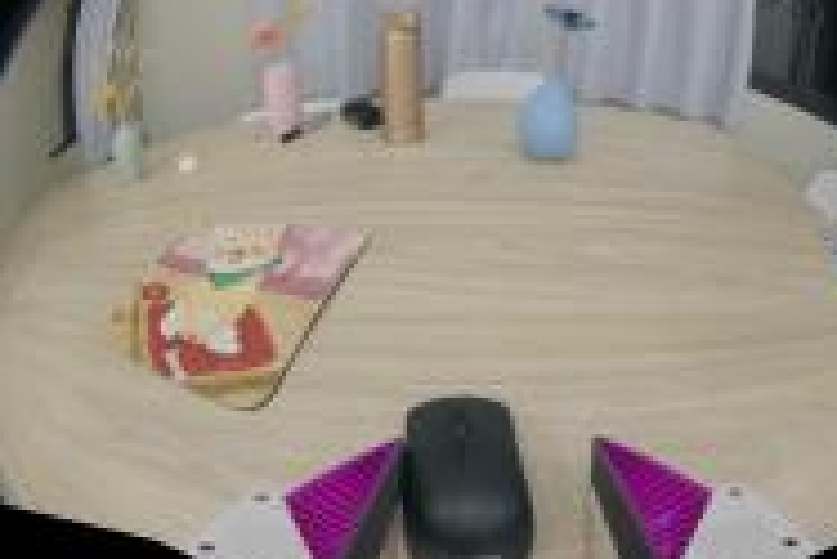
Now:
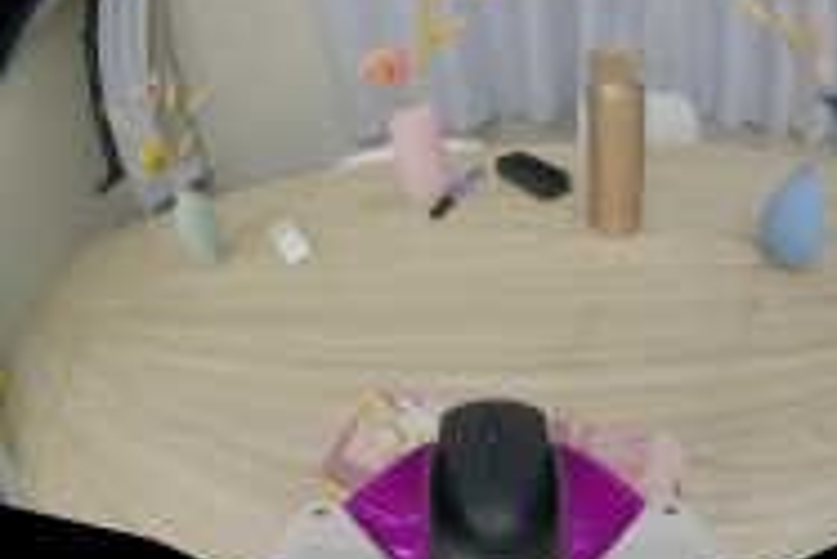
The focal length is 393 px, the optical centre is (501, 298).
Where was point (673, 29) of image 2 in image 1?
[541, 15]
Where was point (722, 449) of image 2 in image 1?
[400, 242]
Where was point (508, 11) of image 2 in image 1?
[396, 1]
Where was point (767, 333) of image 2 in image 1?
[488, 190]
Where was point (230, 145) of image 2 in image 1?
[165, 112]
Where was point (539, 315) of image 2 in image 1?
[315, 181]
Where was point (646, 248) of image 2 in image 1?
[418, 149]
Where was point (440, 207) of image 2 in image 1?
[289, 136]
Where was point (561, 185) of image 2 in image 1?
[374, 118]
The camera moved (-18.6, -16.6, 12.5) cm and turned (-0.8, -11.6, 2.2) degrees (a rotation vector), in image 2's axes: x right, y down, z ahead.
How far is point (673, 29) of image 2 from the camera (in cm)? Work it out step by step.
In image 1: (541, 15)
Lens distortion: too large to triangulate
Depth by eye: about 80.0 cm
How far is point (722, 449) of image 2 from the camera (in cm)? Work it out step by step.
In image 1: (400, 242)
Lens distortion: too large to triangulate
Depth by eye: about 23.9 cm
